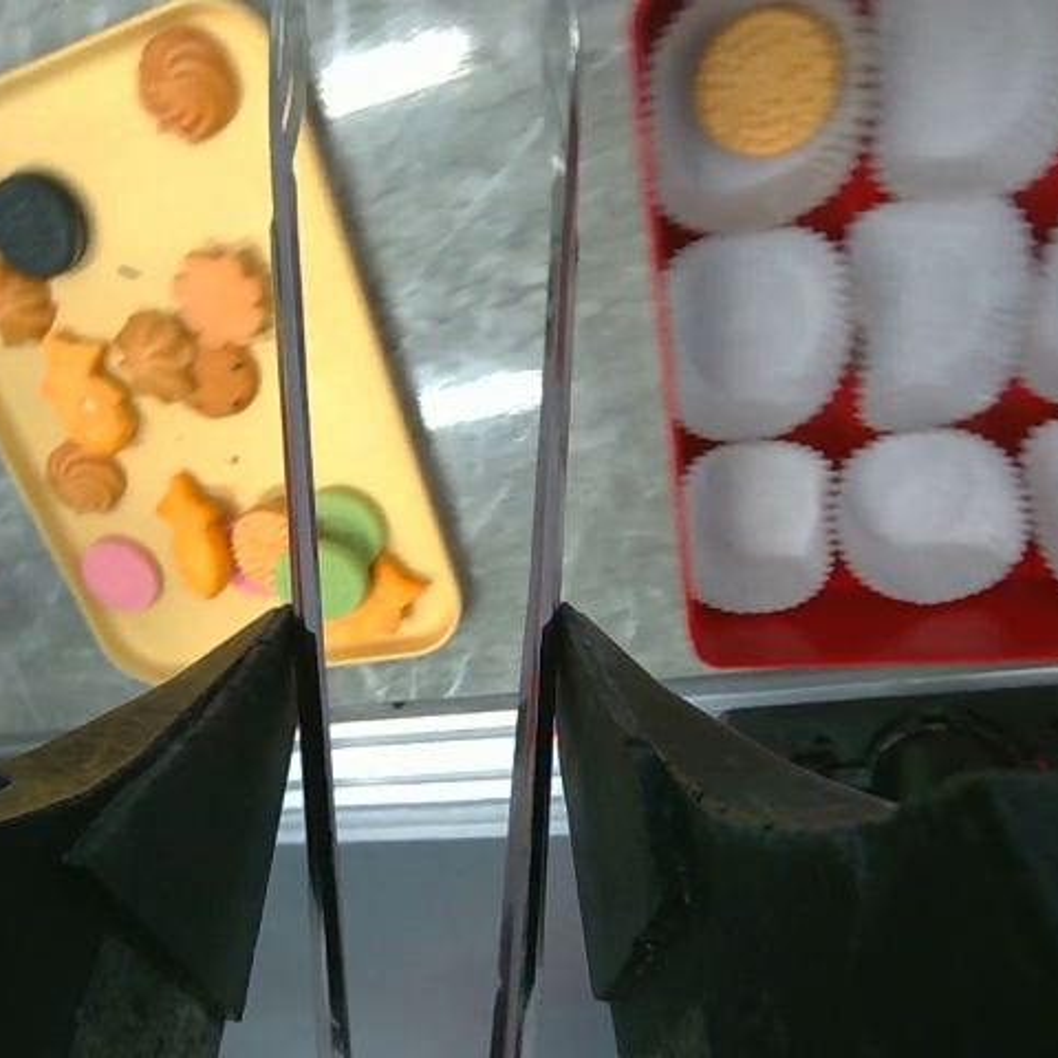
* **the yellow tray at column 162, row 197 ↔ the red tray at column 1023, row 622 distance:** 40.2 centimetres
* **the orange flower cookie at column 93, row 406 grip opening:** 3.4 centimetres
* **true length of the orange flower cookie at column 93, row 406:** 6.3 centimetres
* **which nearer the orange-brown cookie at column 14, row 303 or the red tray at column 1023, row 622:** the red tray
